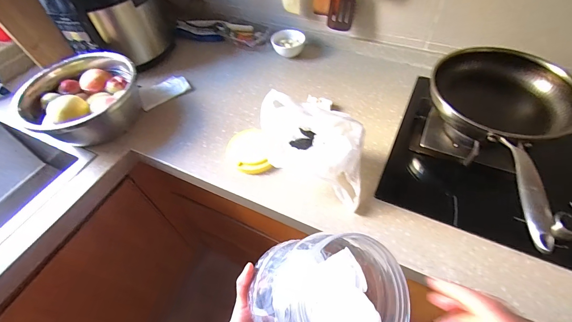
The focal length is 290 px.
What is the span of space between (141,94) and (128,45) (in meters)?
0.180

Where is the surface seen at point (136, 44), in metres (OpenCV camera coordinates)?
(-0.440, -0.342, 0.846)

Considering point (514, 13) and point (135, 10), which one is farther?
point (135, 10)

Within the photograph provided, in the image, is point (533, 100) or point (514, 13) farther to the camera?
point (514, 13)

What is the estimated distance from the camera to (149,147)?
2.333 ft

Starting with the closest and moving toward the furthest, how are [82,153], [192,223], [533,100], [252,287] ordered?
[252,287], [533,100], [82,153], [192,223]

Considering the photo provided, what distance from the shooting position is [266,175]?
2.096 feet

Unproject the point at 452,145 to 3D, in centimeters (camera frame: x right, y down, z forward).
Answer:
(37.1, -3.4, 64.0)

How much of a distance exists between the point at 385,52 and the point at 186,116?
608 millimetres

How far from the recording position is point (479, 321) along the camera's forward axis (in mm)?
215

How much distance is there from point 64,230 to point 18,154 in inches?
17.57

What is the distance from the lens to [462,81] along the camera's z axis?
2.134 feet

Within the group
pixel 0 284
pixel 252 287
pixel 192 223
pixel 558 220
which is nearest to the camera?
pixel 252 287

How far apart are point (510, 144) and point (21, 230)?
0.942 metres

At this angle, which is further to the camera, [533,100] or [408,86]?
[408,86]

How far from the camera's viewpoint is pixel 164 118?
0.769m

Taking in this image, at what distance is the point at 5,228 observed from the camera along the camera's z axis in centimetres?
58.1

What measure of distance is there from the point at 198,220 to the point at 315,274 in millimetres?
894

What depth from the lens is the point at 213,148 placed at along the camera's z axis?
69.0 centimetres

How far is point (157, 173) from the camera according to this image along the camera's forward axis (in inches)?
32.80

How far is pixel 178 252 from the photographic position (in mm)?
1065

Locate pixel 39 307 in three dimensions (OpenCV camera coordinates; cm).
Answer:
(-54.8, 32.6, 64.1)

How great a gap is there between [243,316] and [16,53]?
1.075 meters
